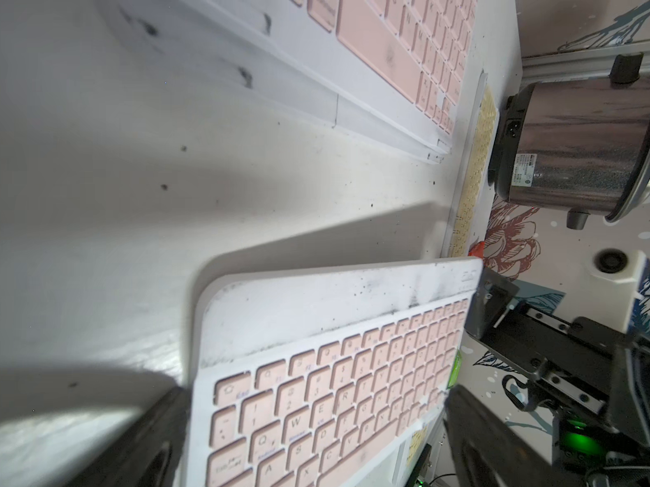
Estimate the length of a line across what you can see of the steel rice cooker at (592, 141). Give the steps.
True size ≈ 19.8 cm
Opposite edges: (572, 80), (619, 219)
Apparent size = sqrt((619 - 572)^2 + (219 - 80)^2) = 147 px
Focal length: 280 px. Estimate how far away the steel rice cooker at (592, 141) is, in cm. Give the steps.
Depth = focal length * true size / apparent size = 280 * 19.8 / 147 = 37.7 cm
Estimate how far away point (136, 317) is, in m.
0.078
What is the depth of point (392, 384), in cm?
18.2
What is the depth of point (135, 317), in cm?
7.8
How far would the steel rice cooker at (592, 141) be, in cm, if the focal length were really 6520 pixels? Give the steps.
Depth = focal length * true size / apparent size = 6520 * 19.8 / 147 = 878.2 cm
